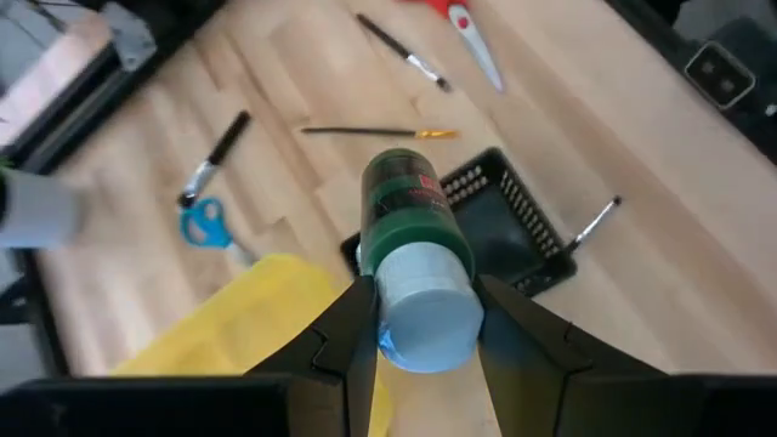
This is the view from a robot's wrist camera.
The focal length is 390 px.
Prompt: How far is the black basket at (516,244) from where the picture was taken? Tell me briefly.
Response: In camera coordinates, the black basket at (516,244) has a depth of 13.3 inches.

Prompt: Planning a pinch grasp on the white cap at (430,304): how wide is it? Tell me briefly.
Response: The white cap at (430,304) measures 0.9 inches across.

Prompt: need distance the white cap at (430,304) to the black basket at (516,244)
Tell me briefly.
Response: Between the white cap at (430,304) and the black basket at (516,244), the distance is 10.6 inches.

